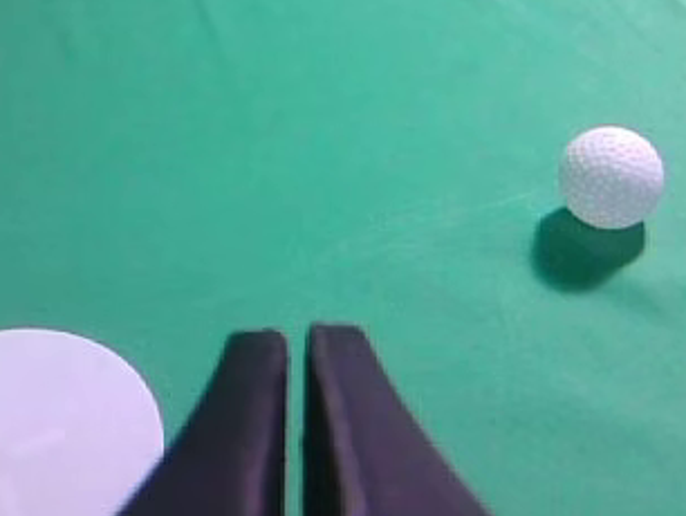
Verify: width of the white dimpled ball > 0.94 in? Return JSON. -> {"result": true}
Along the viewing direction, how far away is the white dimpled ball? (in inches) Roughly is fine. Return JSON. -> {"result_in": 17}
